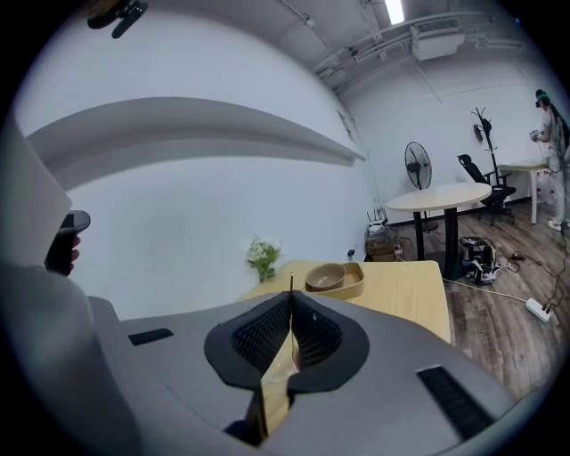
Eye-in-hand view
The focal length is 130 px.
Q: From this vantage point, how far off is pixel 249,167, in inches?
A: About 24.0 in
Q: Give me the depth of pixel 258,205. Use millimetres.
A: About 619 mm
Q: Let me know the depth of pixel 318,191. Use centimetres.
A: About 102.3 cm
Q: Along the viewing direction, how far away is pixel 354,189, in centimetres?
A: About 169.6 cm
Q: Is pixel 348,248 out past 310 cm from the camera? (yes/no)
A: No
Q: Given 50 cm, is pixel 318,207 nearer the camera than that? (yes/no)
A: No
